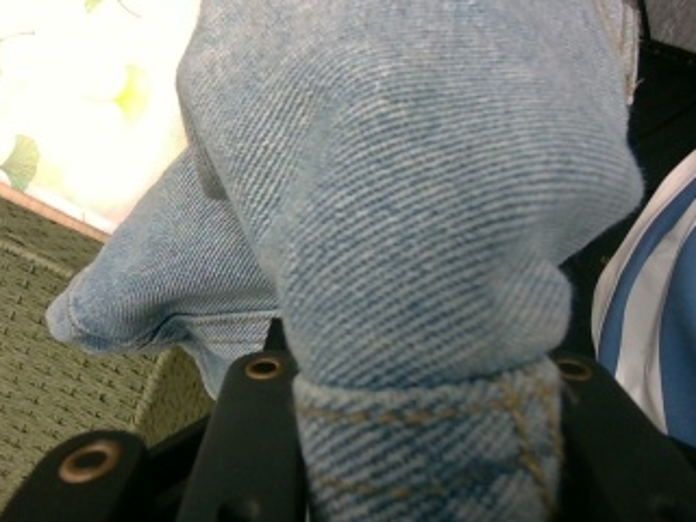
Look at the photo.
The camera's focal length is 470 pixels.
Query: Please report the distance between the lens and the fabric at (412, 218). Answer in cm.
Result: 6 centimetres.
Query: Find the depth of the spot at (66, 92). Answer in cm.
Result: 40 centimetres.
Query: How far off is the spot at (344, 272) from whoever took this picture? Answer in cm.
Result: 6 centimetres.
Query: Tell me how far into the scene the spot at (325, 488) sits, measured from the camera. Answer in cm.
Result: 6 centimetres.
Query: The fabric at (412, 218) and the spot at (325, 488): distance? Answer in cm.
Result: 4 centimetres.
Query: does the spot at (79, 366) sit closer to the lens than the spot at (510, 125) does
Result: No.
